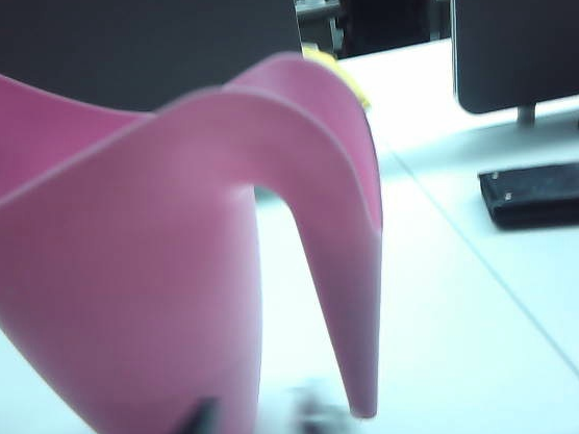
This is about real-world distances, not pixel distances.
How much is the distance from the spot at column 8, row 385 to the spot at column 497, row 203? About 0.426 m.
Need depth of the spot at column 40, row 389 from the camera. About 0.351 m.
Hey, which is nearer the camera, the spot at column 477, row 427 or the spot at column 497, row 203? The spot at column 477, row 427.
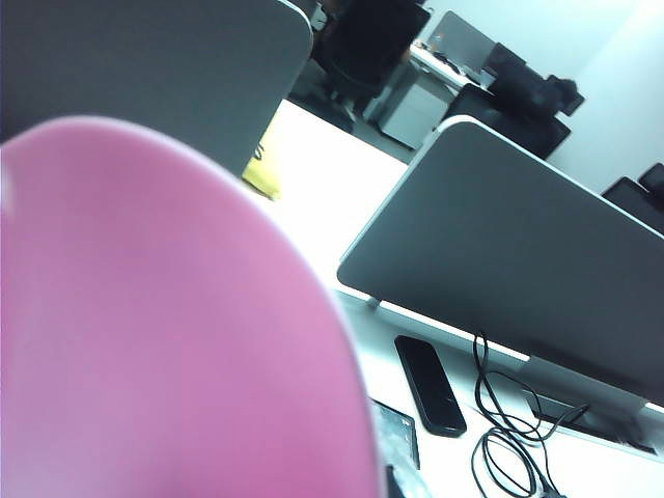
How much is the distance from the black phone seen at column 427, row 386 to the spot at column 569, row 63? About 3.804 m.
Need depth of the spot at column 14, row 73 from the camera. About 0.517 m.
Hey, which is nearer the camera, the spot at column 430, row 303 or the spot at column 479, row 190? The spot at column 479, row 190.
